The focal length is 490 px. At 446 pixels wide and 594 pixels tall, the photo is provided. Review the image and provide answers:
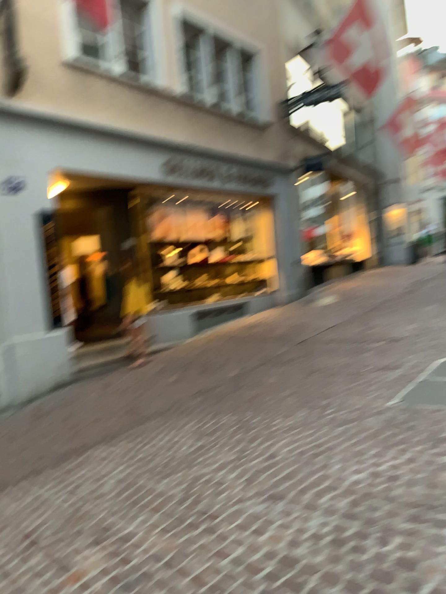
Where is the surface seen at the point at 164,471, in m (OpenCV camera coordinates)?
(-0.41, 1.30, 3.57)

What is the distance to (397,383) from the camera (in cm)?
439

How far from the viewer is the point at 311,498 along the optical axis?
270 cm

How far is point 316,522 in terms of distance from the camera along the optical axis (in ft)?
8.11

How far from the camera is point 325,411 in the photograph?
13.3 ft

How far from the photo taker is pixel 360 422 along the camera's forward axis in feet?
12.0

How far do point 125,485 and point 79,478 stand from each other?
528mm

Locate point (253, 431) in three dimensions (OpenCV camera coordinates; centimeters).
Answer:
(25, 113, 396)

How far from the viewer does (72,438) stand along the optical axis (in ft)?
15.8

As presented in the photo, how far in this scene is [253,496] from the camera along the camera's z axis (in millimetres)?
2875

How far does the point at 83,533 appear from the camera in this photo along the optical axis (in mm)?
2889

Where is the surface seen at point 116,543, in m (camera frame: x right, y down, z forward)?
(-0.58, 1.38, 2.70)

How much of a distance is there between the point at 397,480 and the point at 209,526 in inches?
41.4

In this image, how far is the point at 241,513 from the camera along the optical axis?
2.72 m
